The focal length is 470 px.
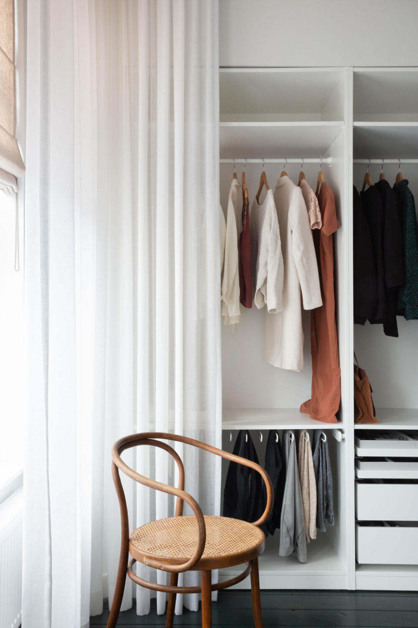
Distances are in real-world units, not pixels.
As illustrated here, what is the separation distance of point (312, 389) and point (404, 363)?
672 mm

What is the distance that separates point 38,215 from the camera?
1492mm

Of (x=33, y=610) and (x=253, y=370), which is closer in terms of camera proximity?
(x=33, y=610)

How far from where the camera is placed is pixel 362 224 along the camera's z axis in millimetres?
2359

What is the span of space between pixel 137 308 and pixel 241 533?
96cm

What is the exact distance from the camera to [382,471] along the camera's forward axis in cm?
218

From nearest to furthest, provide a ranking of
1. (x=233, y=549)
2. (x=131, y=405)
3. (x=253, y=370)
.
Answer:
(x=233, y=549), (x=131, y=405), (x=253, y=370)

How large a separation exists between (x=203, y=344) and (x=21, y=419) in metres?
0.80

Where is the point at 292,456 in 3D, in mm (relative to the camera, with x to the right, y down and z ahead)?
(404, 690, 2287)

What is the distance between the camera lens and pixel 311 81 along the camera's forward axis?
228 centimetres

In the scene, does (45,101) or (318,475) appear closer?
(45,101)

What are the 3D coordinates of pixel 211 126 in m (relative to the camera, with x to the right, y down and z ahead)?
(0.01, -0.82, 2.06)

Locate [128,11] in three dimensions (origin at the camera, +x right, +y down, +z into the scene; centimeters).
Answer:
(-34, -128, 201)

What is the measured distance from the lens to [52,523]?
1542 mm

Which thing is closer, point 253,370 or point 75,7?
point 75,7

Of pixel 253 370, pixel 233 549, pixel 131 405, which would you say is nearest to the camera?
pixel 233 549

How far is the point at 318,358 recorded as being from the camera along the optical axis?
244 cm

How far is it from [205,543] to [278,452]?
3.02ft

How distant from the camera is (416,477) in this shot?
217 cm

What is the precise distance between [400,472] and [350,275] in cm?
94

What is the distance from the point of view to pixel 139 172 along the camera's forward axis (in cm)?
200

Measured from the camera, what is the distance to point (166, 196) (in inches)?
79.0

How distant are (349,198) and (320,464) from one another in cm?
129
